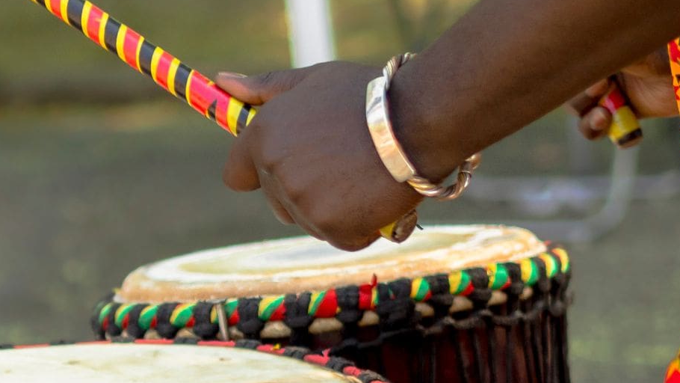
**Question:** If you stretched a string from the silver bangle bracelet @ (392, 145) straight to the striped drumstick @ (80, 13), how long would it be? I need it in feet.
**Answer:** It's about 0.8 feet.

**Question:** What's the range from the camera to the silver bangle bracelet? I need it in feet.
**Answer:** It's 4.6 feet away.

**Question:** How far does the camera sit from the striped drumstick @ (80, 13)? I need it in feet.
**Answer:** Estimated at 5.2 feet.

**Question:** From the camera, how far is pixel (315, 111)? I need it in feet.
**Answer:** 4.7 feet or so.

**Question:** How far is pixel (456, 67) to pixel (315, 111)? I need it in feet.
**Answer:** roughly 0.3 feet

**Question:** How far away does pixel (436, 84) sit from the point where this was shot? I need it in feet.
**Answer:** About 4.5 feet.

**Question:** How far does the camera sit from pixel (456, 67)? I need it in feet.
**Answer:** Looks like 4.5 feet.

